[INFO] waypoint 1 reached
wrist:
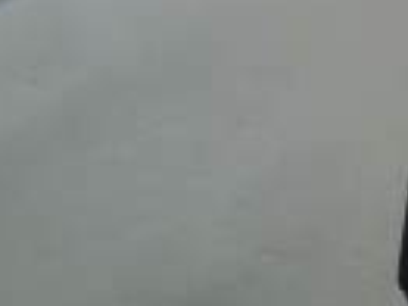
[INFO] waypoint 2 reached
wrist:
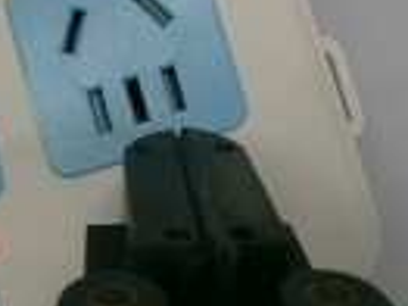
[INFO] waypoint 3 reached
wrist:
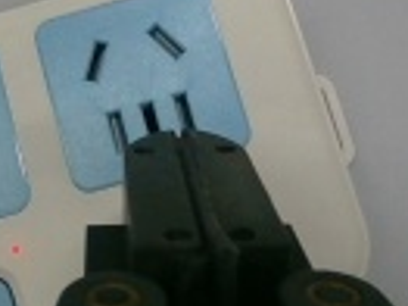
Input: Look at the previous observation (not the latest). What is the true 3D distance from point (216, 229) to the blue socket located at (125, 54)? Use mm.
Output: 45 millimetres or so.
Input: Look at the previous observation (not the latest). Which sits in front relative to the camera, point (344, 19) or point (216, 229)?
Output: Closer: point (216, 229)
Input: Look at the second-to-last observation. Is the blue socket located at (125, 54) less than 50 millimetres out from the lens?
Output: no
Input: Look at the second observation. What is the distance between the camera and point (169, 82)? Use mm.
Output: Point (169, 82) sits about 114 millimetres away.
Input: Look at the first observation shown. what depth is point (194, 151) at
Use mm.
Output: It's roughly 169 millimetres from the lens.
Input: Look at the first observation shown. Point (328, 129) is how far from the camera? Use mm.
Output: Somewhere near 173 millimetres.
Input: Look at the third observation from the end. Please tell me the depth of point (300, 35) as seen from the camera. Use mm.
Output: It's roughly 188 millimetres from the lens.
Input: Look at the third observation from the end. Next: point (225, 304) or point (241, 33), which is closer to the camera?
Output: Pretty sure it's point (225, 304).
